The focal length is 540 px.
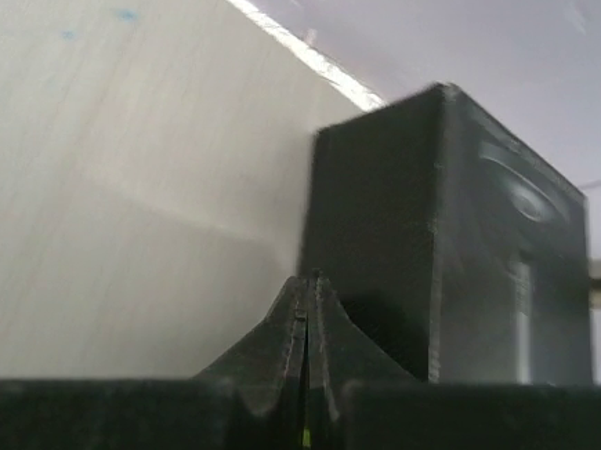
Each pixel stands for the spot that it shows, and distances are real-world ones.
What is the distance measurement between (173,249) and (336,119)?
0.085 meters

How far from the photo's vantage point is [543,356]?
0.158 meters

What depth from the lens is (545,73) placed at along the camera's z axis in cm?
31.3

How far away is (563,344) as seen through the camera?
0.545 ft

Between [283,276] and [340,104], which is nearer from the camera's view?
[283,276]

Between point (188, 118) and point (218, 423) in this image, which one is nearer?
point (218, 423)

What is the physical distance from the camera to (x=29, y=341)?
11.9cm

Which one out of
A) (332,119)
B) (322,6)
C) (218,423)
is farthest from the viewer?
(322,6)

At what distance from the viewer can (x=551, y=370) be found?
159 mm

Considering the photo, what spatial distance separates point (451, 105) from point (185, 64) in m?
0.078

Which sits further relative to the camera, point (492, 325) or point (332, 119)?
point (332, 119)

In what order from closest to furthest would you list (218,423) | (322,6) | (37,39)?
(218,423) → (37,39) → (322,6)

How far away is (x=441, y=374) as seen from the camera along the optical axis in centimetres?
12.6

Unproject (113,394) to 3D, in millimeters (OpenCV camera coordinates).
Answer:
(-12, 10, 34)

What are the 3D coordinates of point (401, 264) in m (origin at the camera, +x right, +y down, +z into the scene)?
(0.026, 0.010, 0.141)

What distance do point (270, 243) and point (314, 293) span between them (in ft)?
0.145

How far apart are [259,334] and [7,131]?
0.075 metres

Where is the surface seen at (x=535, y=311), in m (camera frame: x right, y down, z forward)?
(0.070, 0.026, 0.159)

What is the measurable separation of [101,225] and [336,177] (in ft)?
0.243

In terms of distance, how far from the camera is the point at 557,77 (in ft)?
1.033

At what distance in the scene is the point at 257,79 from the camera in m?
0.178

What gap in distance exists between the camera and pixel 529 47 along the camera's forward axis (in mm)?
298
